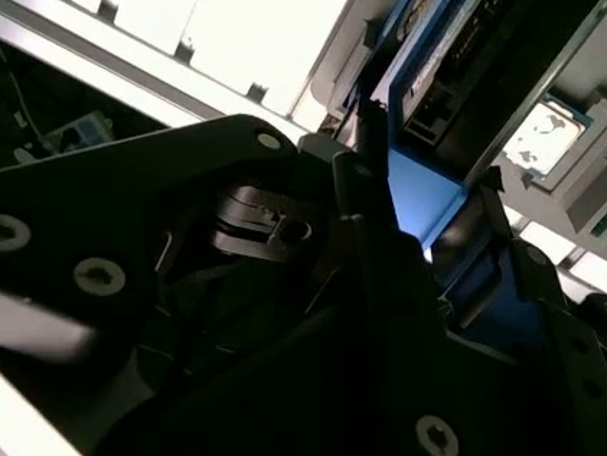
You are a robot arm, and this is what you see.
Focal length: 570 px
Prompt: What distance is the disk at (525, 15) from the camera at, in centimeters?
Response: 12.1 cm from the camera.

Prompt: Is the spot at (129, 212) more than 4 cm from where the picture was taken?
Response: yes

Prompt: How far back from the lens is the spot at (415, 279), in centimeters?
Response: About 8.8 cm.

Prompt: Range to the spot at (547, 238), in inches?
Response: Depth: 12.1 in.

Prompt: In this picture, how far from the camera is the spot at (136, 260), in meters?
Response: Depth: 0.075 m.

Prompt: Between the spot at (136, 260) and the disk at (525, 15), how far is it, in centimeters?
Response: 9.9 cm

